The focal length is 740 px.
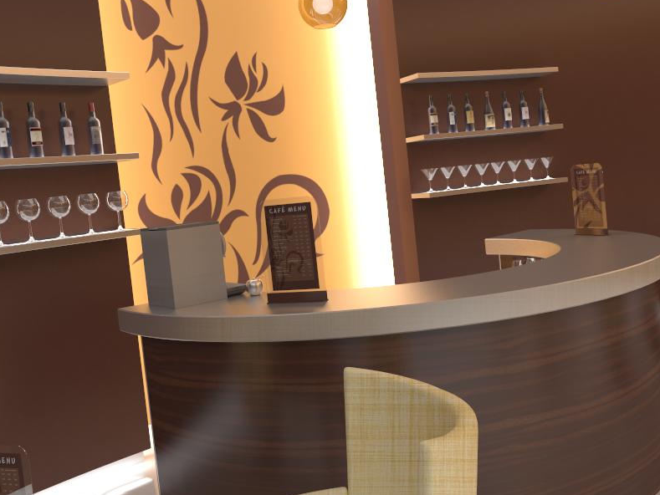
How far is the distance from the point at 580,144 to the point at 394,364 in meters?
4.05

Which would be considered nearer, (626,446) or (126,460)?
(626,446)

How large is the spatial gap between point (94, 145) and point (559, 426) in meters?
2.79

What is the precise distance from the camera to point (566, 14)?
5.97 meters

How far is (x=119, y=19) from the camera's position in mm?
5104

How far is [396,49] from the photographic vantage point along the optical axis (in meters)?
5.48

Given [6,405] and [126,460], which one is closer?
[6,405]

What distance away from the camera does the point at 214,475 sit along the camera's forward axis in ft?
9.86

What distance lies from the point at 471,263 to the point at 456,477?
4.37 meters

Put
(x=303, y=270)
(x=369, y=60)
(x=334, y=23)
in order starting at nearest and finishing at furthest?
(x=303, y=270)
(x=334, y=23)
(x=369, y=60)

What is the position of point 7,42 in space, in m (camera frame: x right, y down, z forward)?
(-1.68, -1.07, 3.89)

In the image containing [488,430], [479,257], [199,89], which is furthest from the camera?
[479,257]

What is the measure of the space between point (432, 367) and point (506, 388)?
30 centimetres

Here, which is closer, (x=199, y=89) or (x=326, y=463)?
(x=326, y=463)

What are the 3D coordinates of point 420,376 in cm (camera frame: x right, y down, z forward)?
(33, 47, 270)

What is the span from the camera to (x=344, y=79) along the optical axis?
20.1 feet

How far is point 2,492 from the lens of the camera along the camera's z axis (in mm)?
1829

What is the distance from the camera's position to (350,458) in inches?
84.4

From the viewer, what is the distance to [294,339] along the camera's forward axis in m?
2.70

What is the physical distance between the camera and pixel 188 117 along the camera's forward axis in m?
5.40

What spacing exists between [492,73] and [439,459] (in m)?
4.50

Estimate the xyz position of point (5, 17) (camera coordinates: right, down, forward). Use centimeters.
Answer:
(-169, -120, 388)

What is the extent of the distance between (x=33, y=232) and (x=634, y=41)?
4.92 m
